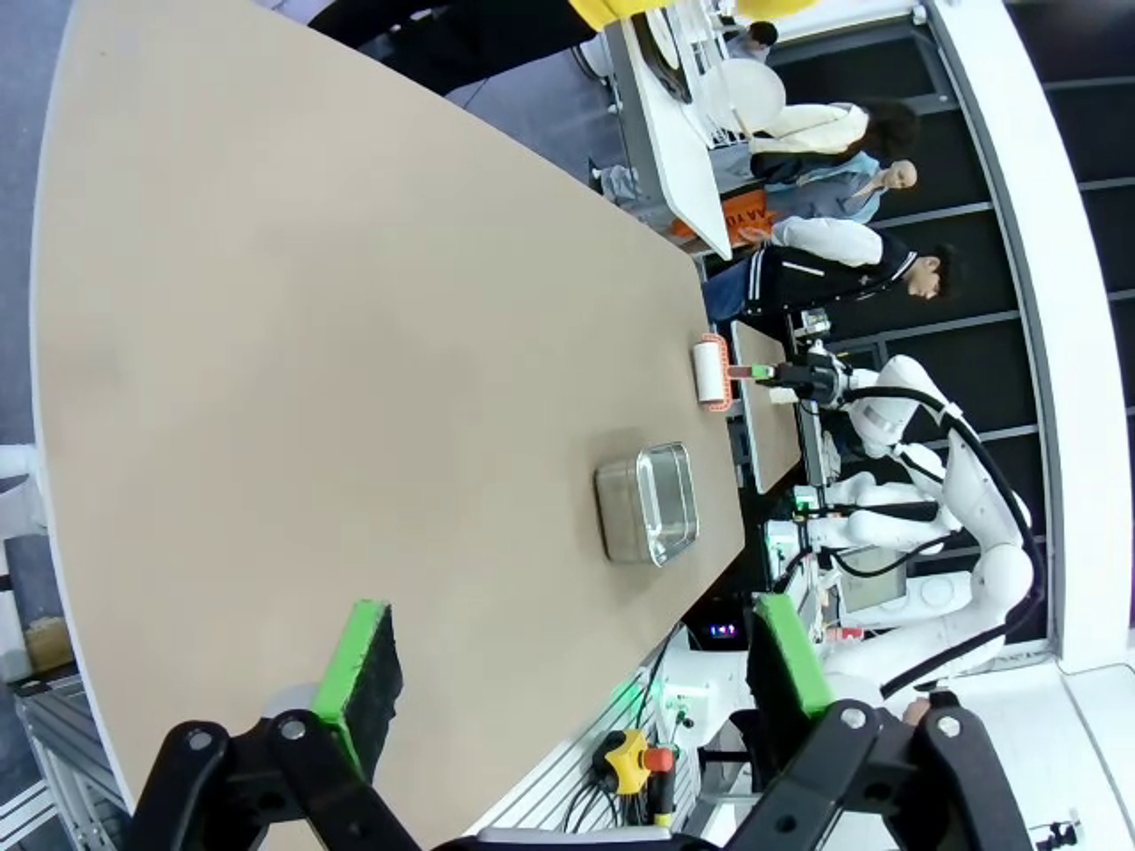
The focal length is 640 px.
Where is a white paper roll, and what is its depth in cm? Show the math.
Pixel: (706, 353)
Endpoints: (706, 342), (712, 400)
Apparent size = sqrt((712 - 706)^2 + (400 - 342)^2) = 58 px
Actual size ≈ 10.1 cm
Depth = focal length * actual size / apparent size = 640 * 10.1 / 58 = 111.4 cm
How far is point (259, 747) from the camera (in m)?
0.093
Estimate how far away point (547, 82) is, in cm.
314.4
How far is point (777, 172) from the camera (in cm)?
299.6
